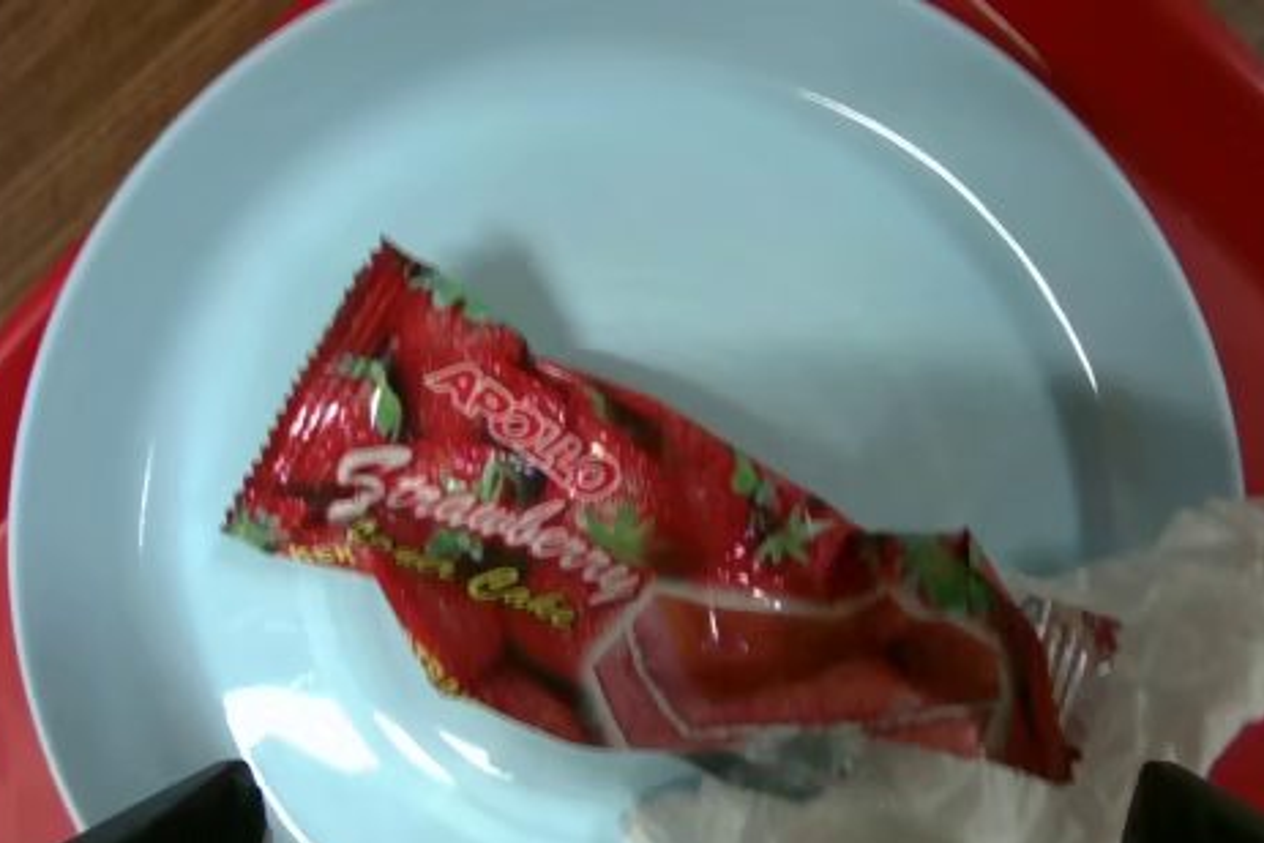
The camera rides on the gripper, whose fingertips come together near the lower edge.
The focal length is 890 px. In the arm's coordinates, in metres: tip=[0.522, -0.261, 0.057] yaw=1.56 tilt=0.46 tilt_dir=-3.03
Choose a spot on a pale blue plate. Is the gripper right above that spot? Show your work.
Pale blue plate: pixel (776, 205)
Where the gripper would land: (707, 741)
Offset right in the picture: about 0.009 m
Offset up in the picture: about 0.081 m
Picture right, in the arm's axes = (cos(yaw), sin(yaw)) = (cos(1.56), sin(1.56)) = (0.011, 1.000)
Picture up, in the arm's axes = (-sin(yaw), cos(yaw)) = (-1.000, 0.011)
Move = offset right * picture right + offset up * picture up = 0.009 * (0.011, 1.000) + 0.081 * (-1.000, 0.011) = (-0.081, 0.010) m
Goal = tip + move = (0.522, -0.261) + (-0.081, 0.010) = (0.441, -0.251) m
Length of the move = sqrt((-0.081)^2 + 0.010^2) = 0.082 m
Lined up (within 0.02 m)? 0.082 >= 0.02, so no
